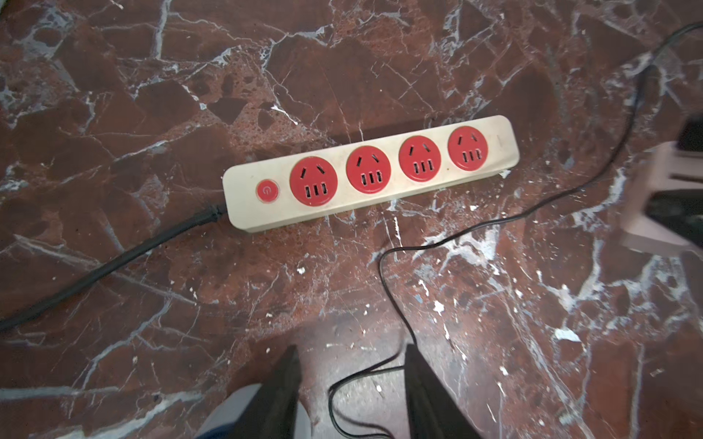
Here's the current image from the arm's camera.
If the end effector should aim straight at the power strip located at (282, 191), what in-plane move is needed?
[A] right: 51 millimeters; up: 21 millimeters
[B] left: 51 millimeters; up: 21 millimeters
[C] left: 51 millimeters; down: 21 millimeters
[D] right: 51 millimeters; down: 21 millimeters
B
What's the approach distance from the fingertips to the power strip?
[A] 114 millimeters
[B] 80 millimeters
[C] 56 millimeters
A
